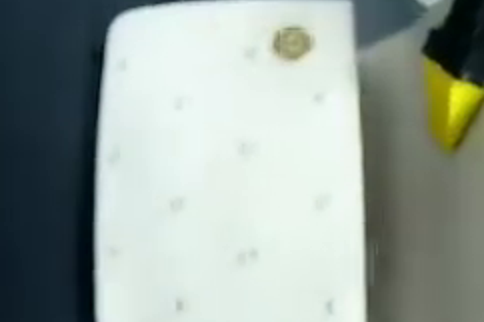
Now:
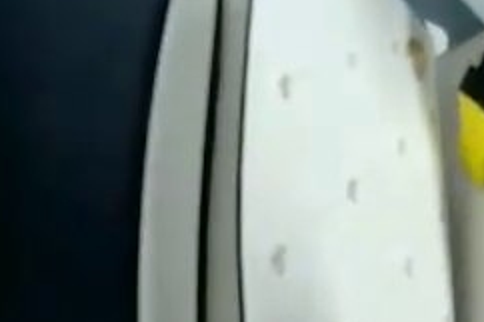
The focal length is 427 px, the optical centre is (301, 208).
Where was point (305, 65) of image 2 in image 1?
[163, 96]
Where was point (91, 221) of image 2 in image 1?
[41, 193]
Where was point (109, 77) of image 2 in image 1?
[56, 102]
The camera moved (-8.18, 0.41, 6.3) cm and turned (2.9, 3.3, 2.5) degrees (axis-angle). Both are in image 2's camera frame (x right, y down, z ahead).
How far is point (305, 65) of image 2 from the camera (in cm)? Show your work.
In image 1: (163, 96)
Lens distortion: too large to triangulate
Estimated depth ≈ 13.0 cm
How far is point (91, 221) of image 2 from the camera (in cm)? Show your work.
In image 1: (41, 193)
Lens distortion: too large to triangulate
Estimated depth ≈ 12.5 cm
